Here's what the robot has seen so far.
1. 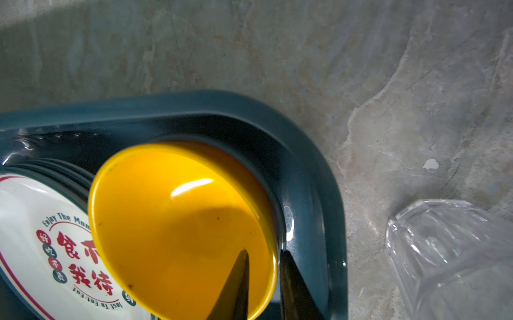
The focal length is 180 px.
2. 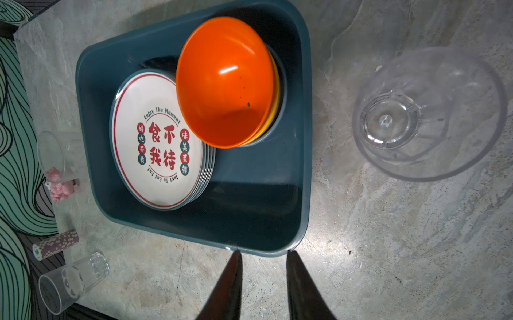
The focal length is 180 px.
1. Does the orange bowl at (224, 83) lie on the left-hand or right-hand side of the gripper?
left
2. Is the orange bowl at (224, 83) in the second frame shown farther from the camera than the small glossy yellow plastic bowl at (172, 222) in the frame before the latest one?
yes
